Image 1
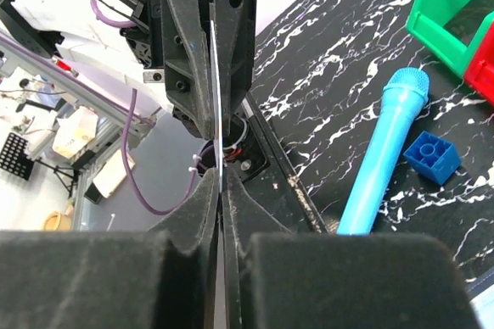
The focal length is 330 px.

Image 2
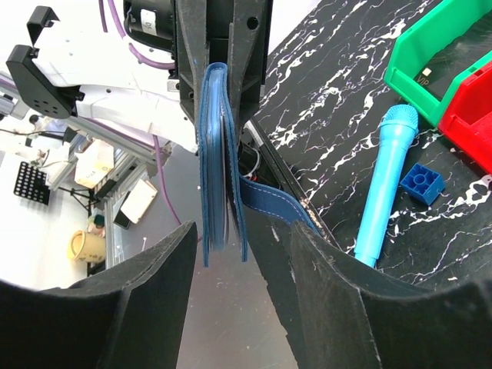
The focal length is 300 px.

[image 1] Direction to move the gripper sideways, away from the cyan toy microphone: left.
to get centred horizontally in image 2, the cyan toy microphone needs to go left.
